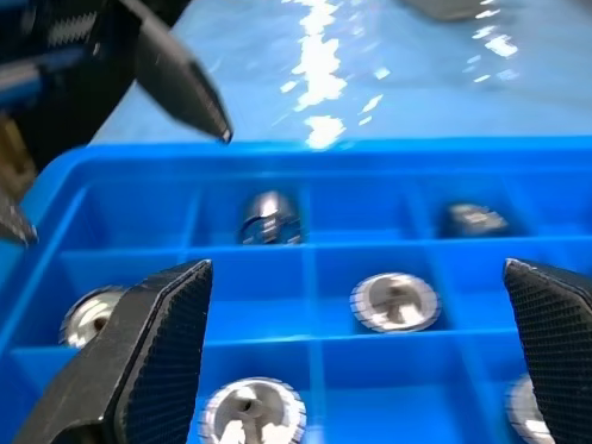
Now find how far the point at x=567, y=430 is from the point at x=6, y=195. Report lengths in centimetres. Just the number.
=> 13.7
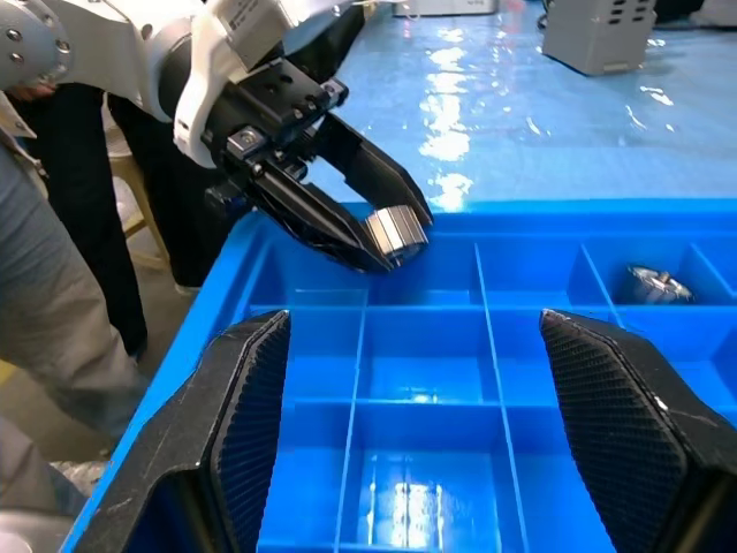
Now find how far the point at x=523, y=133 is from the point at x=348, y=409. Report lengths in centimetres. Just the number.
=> 38.1
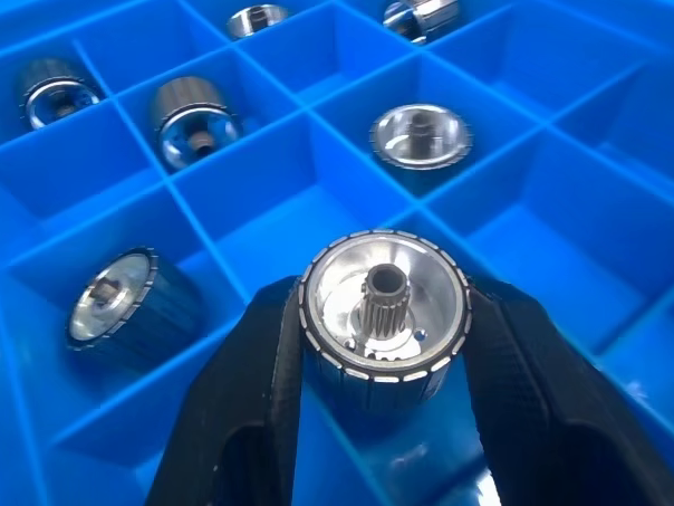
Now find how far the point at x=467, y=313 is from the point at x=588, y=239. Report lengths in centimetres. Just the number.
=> 7.4
